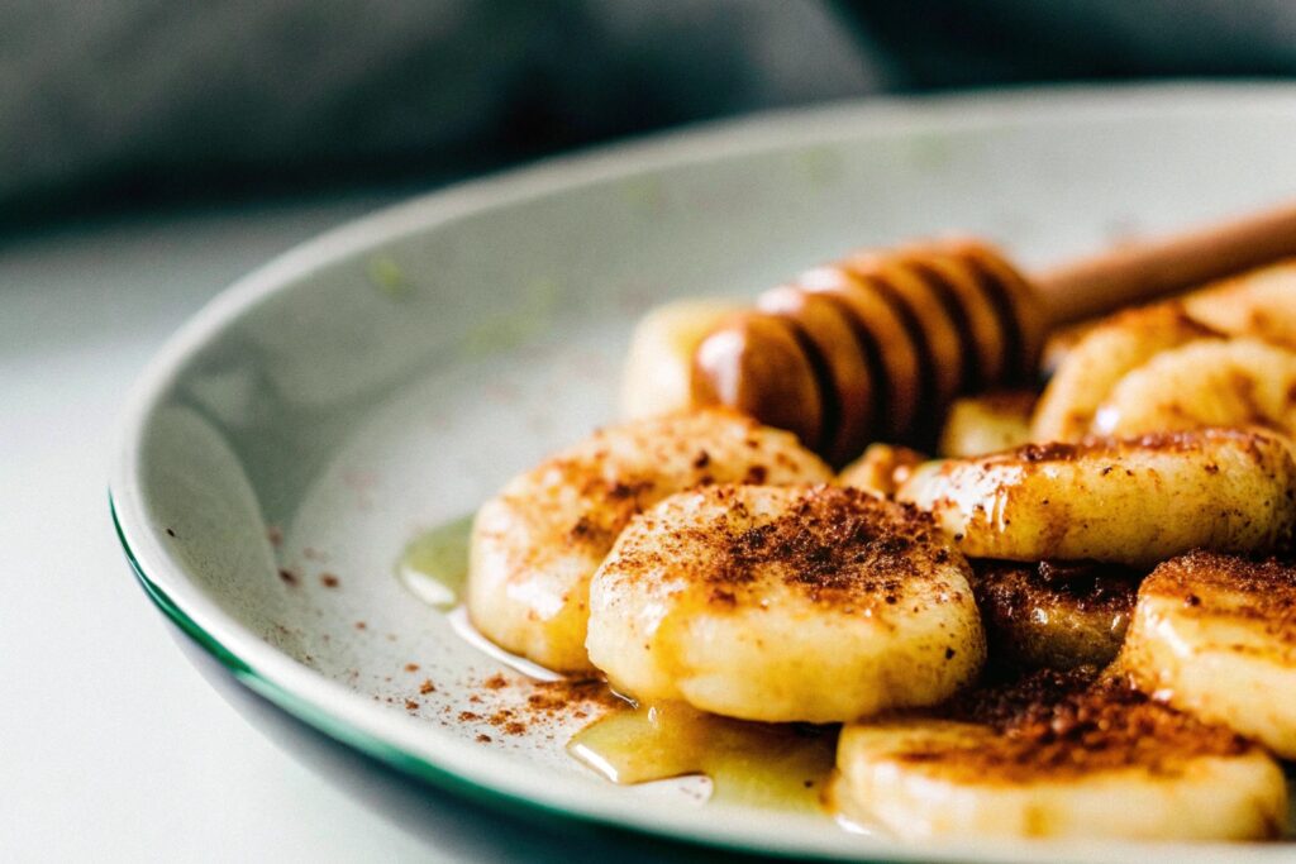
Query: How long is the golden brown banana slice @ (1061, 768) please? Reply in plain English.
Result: The longest measurement of the golden brown banana slice @ (1061, 768) is around 0.030 m.
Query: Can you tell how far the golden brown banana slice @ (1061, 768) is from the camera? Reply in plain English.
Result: The z-distance from the camera to the golden brown banana slice @ (1061, 768) is 0.152 m.
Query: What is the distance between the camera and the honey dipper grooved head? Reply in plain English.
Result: From the viewpoint of this photo, the honey dipper grooved head is 0.223 m away.
